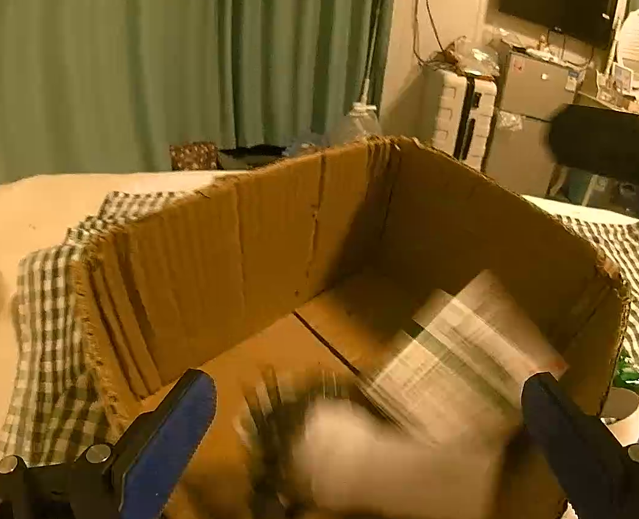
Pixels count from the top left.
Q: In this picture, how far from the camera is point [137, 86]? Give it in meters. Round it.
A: Approximately 1.12 m
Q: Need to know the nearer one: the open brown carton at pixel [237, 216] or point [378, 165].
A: The open brown carton at pixel [237, 216]
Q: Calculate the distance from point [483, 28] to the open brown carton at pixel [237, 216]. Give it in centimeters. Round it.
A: Approximately 204 cm
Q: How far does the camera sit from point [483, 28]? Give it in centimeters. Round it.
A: Approximately 160 cm
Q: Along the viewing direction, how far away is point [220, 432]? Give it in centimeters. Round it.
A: Approximately 25 cm
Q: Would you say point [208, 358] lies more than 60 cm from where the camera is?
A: No
